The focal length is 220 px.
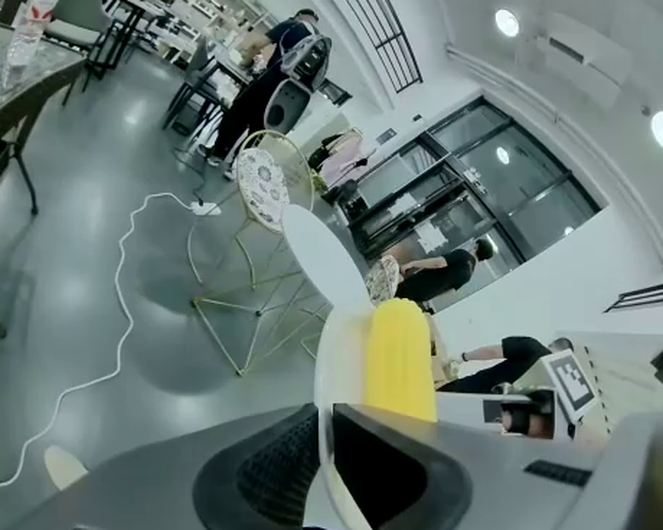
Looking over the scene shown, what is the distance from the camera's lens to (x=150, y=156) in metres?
1.20

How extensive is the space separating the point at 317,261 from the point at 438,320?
3384mm

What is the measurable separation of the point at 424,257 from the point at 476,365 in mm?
2106

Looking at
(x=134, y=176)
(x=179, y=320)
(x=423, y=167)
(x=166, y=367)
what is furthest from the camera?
(x=423, y=167)

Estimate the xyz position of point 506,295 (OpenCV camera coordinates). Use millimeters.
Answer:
(2746, 393, 2903)

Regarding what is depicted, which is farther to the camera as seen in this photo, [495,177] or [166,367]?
[495,177]

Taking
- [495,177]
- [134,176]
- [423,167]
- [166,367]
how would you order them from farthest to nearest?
[423,167], [495,177], [134,176], [166,367]

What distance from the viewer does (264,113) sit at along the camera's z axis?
1451mm

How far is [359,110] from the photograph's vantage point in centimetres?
492.4

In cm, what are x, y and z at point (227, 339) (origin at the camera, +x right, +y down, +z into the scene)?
(-50.6, 34.8, 94.2)

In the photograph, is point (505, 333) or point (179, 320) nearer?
point (179, 320)

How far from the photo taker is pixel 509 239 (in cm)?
333.5

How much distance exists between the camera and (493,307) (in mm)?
2959

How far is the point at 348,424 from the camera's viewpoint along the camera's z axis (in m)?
0.08

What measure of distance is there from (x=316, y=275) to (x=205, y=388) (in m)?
0.67

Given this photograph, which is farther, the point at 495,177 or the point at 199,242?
the point at 495,177

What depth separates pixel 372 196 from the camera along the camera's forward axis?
469.2 centimetres

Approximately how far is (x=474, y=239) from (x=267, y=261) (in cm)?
375.9

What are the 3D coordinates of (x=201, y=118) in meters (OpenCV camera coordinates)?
(-1.242, -1.488, 1.800)

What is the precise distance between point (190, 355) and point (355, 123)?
5707 mm

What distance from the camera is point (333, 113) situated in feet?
16.10

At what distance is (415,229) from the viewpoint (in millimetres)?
4175

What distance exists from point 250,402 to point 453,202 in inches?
179.01
